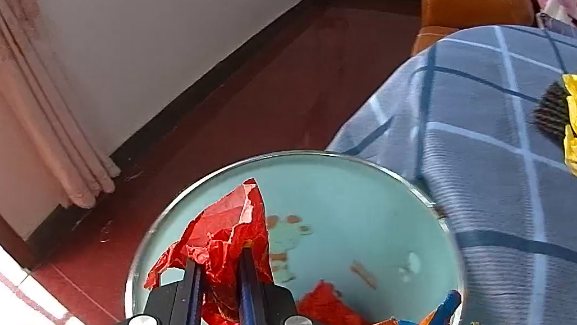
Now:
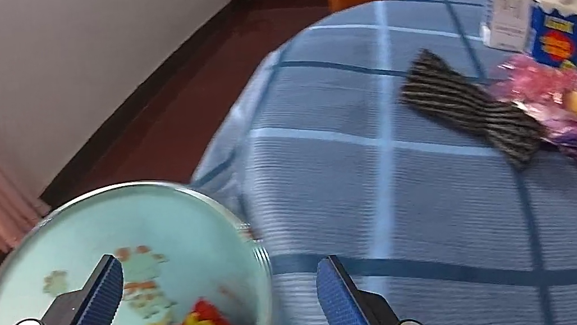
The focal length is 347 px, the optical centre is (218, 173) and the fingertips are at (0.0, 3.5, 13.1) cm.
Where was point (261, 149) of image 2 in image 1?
[437, 140]
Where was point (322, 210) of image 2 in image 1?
[496, 198]
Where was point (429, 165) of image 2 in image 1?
[557, 178]
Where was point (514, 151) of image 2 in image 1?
out of view
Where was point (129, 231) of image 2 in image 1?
[288, 199]
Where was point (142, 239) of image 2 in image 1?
[297, 208]
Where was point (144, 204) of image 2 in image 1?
[313, 173]
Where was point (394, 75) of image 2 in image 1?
[522, 97]
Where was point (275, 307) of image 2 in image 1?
[465, 275]
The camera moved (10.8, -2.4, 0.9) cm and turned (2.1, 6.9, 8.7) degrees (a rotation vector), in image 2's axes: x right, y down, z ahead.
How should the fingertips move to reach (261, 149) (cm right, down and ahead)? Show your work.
Same point in image 1: (437, 140)
Lens distortion: too large to triangulate
Estimated depth ≈ 24.5 cm
Right of the camera = (x − centre x) × depth ÷ focal length = (261 − 218) × 24.5 ÷ 347 = 3.0 cm
Down from the camera = (y − centre y) × depth ÷ focal length = (149 − 173) × 24.5 ÷ 347 = -1.7 cm
Offset = (right, down, depth) − fingertips = (3.0, -1.7, 24.5) − (0.0, 3.5, 13.1) = (3.0, -5.2, 11.4) cm
Would closing now pinch that exact spot? no
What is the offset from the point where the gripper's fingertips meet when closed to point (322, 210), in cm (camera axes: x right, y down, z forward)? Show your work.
Same point in image 1: (496, 198)
Lens distortion: too large to triangulate
Estimated depth ≈ 19.3 cm
Right of the camera ≈ 6.0 cm
Down from the camera ≈ 2.1 cm
Offset = (right, down, depth) − fingertips = (6.0, 2.1, 19.3) − (0.0, 3.5, 13.1) = (6.0, -1.4, 6.2) cm
Would closing now pinch that exact spot? no
